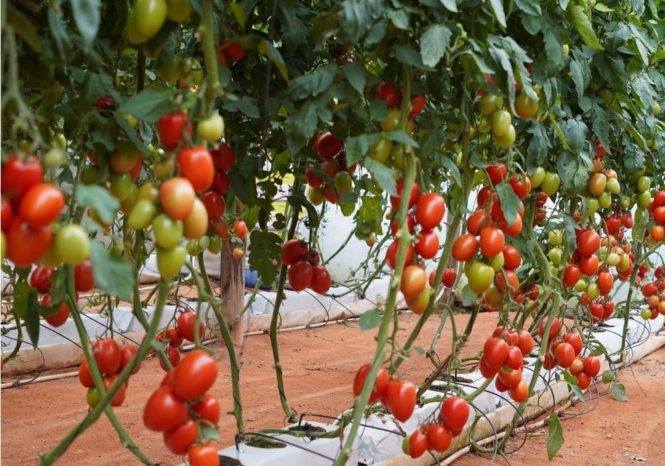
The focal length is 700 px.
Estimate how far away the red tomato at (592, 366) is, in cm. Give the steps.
Edges: (592, 355), (592, 377)
True size ~ 7.5 cm
Size in pixels = 377 - 355 = 22 px
Depth = focal length * true size / size in pixels = 700 * 7.5 / 22 = 238.6 cm
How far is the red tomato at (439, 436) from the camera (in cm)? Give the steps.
Edges: (439, 423), (439, 452)
True size ~ 6.0 cm
Size in pixels = 452 - 423 = 29 px
Depth = focal length * true size / size in pixels = 700 * 6.0 / 29 = 144.8 cm
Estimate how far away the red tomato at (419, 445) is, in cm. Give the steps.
Edges: (418, 429), (418, 457)
True size ~ 5.9 cm
Size in pixels = 457 - 429 = 28 px
Depth = focal length * true size / size in pixels = 700 * 5.9 / 28 = 147.5 cm
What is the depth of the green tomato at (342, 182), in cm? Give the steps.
Edges: (341, 171), (341, 194)
True size ~ 5.1 cm
Size in pixels = 194 - 171 = 23 px
Depth = focal length * true size / size in pixels = 700 * 5.1 / 23 = 155.2 cm
